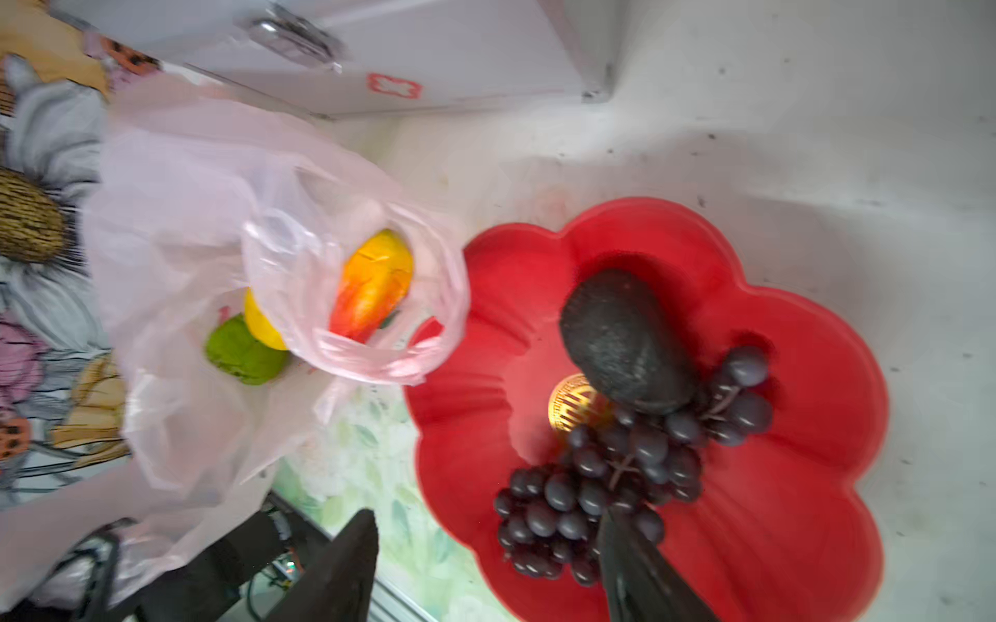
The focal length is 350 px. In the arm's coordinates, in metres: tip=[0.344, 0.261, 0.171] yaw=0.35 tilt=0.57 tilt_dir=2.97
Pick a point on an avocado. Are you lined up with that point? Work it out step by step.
Avocado: at (624, 346)
Where the gripper would land: (589, 389)
Gap right in the image ≈ 0.017 m
Gap up in the image ≈ 0.027 m
Image right, in the arm's axes = (cos(yaw), sin(yaw)) = (cos(0.35), sin(0.35)) = (0.939, 0.343)
Image up, in the arm's axes = (-sin(yaw), cos(yaw)) = (-0.343, 0.939)
Move = gap right × image right + gap up × image up = 0.017 × (0.939, 0.343) + 0.027 × (-0.343, 0.939) = (0.007, 0.031) m
Goal = tip + move = (0.344, 0.261) + (0.007, 0.031) = (0.351, 0.292) m
Distance to move = √(0.007² + 0.031²) = 0.032 m
Lined up (within 0.02 m)? 0.032 ≥ 0.02, so no
